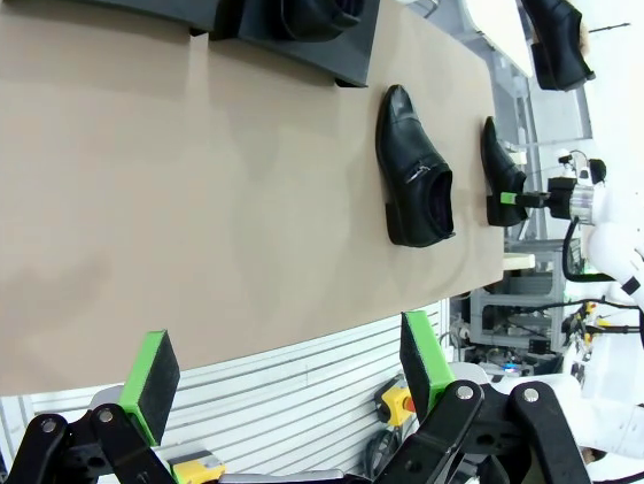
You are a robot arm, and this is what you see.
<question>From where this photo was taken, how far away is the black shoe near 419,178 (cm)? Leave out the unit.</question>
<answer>61.3</answer>
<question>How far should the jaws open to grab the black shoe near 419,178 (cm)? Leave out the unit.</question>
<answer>10.4</answer>
